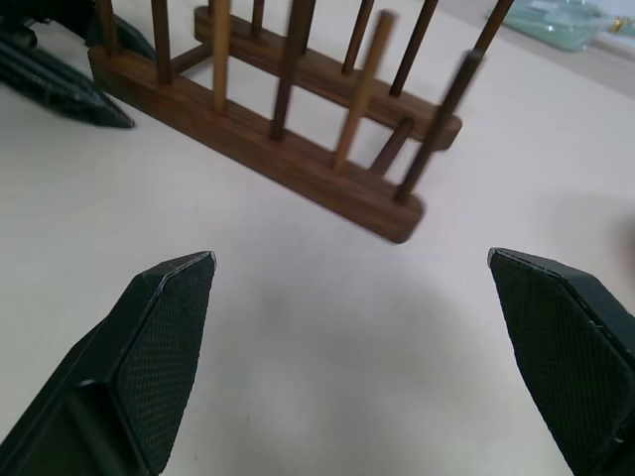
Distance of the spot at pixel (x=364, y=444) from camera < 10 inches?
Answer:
Yes.
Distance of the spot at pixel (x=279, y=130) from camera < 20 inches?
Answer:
Yes.
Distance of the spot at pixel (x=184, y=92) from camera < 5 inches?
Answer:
No.
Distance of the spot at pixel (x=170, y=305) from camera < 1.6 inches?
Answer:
No.
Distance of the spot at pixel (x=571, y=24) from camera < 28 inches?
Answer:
Yes.
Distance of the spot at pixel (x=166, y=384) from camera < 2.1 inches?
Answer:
No.
